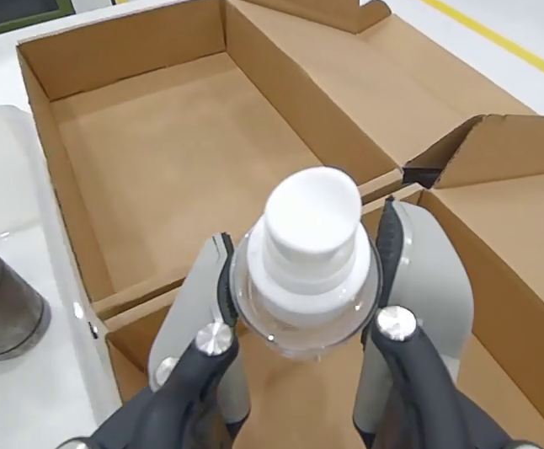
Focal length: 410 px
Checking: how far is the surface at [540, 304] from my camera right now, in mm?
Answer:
Approximately 209 mm
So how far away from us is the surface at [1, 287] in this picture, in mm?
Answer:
Approximately 249 mm
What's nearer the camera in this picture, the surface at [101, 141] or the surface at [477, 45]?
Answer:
The surface at [101, 141]
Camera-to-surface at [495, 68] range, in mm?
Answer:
Approximately 1595 mm
